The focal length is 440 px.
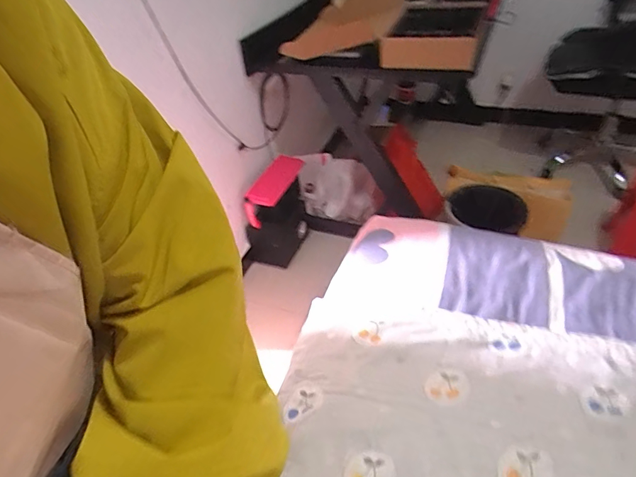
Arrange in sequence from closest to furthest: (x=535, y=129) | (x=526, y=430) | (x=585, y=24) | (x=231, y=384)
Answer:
(x=231, y=384) < (x=526, y=430) < (x=585, y=24) < (x=535, y=129)

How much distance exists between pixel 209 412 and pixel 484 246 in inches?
36.82

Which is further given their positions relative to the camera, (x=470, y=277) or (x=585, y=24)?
(x=585, y=24)

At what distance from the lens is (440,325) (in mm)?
872

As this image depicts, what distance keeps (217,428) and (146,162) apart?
15.9 centimetres

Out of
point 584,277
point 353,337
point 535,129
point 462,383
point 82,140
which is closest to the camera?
point 82,140

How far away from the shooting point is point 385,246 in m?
1.102

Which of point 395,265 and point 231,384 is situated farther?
point 395,265

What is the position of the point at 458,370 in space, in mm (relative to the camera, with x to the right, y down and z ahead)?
(248, 232, 774)

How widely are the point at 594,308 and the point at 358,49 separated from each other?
97.2 centimetres

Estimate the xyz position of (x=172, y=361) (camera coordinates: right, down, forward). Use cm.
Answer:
(-8.4, 7.1, 25.5)

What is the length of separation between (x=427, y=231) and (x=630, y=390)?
55.4cm

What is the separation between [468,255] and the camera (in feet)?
3.405

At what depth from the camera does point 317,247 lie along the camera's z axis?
1900 mm

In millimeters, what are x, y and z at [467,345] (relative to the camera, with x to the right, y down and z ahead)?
(279, 198, 816)

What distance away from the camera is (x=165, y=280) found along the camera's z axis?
0.847 feet

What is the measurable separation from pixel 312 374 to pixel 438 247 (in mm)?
461

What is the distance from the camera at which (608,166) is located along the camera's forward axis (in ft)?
6.481

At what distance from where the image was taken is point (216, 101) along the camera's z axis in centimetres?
166.0

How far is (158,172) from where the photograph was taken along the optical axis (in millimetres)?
270

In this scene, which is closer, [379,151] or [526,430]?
[526,430]

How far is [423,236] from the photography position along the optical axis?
1.132 metres

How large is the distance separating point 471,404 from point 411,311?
0.753 feet
